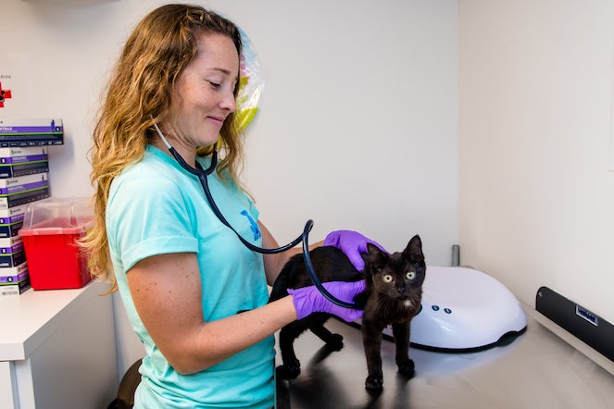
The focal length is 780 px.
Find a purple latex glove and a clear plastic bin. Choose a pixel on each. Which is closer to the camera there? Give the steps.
Purple latex glove: at (324, 305), depth ≈ 156.9 cm
Clear plastic bin: at (56, 241), depth ≈ 215.4 cm
Compare the depths: 156.9 < 215.4
Closer to the camera: purple latex glove
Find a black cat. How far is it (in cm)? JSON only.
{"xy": [376, 302], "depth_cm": 156.9}
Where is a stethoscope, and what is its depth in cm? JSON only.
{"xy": [246, 243], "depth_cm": 154.7}
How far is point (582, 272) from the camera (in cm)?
175.0
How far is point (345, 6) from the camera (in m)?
2.333
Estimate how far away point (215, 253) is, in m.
1.493
